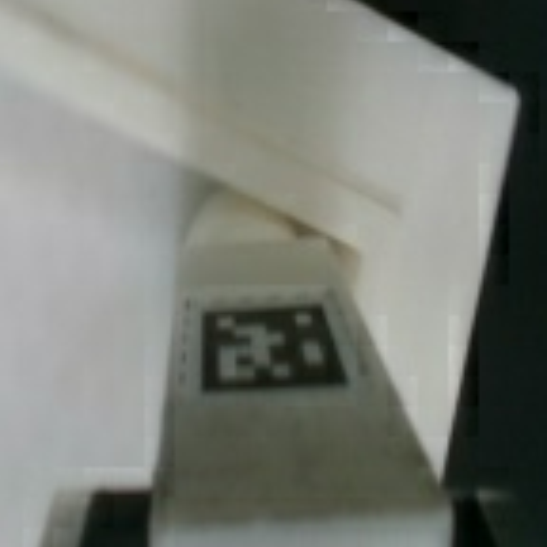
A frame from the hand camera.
Q1. Camera distance of the point at column 93, row 24, in cm?
A1. 11.6

Q2. Say which is more distant from the camera: the point at column 469, row 366 or the point at column 267, row 28.
A2. point at column 469, row 366

Q3. I'd like to know how much farther the point at column 66, row 169 is than the point at column 355, row 13 from where the camera is. [cm]
A3. 2.0

Q4. Please verify whether the lens is less than 7 cm from the point at column 9, row 438. (yes/no)
A4. no

Q5. How far apart are the point at column 267, row 28 and the point at column 9, row 438 in real space, point to point, in cm?
A5. 9.0

